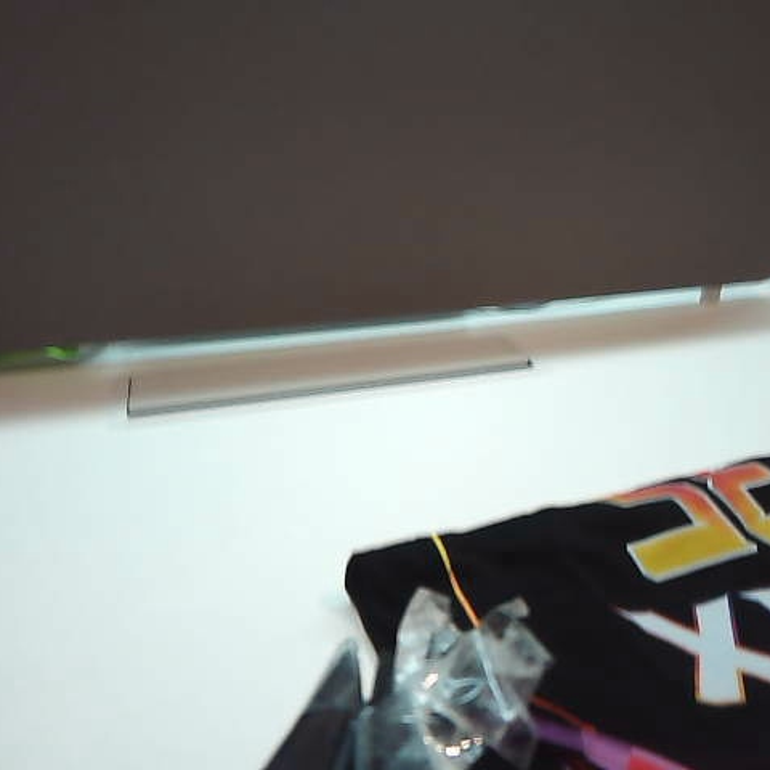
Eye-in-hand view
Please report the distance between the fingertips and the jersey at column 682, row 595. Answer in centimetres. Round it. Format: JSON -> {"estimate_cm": 33}
